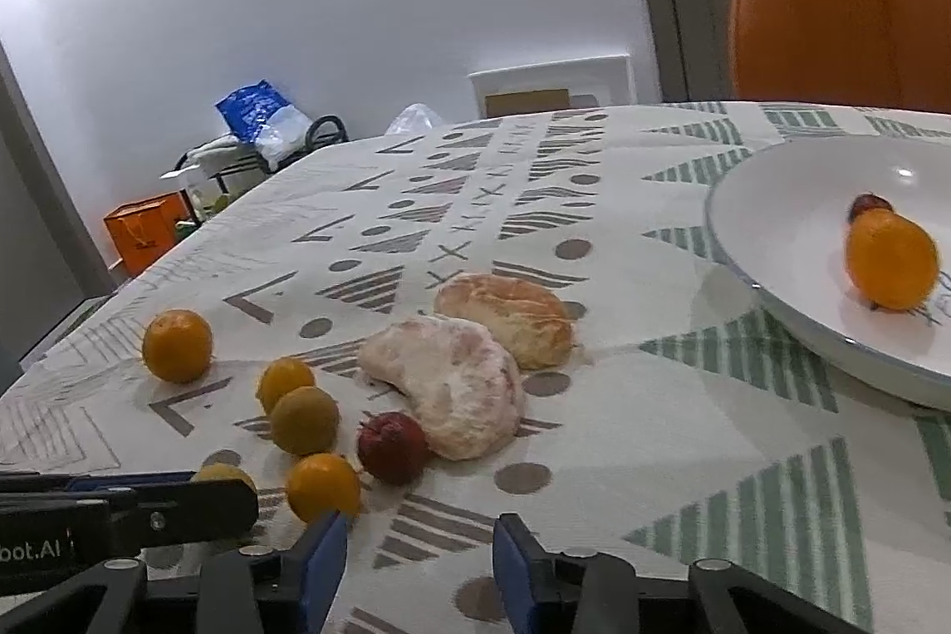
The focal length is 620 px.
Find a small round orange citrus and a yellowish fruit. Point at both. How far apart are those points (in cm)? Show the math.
Small round orange citrus: at (891, 260), depth ≈ 18.6 cm
Yellowish fruit: at (319, 485), depth ≈ 19.9 cm
Gap across the image ≈ 23.0 cm
Depth gap = 19.9 - 18.6 = 1.3 cm
Distance = √(gap across the image² + depth gap²) = √(23.0² + 1.3²) = 23.0 cm
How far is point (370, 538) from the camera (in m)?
0.200
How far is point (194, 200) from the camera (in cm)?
207.1
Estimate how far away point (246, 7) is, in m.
1.750
